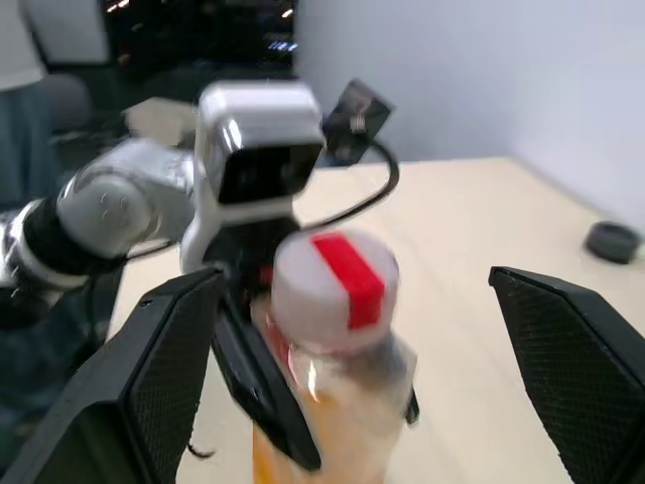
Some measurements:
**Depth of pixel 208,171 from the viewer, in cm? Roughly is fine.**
Roughly 16cm

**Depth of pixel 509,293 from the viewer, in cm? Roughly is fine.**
Roughly 10cm

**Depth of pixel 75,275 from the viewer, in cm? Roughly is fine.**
Roughly 28cm

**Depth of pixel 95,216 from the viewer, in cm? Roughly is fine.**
Roughly 25cm

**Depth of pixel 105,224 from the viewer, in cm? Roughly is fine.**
Roughly 25cm

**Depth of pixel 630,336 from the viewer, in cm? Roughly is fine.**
Roughly 7cm

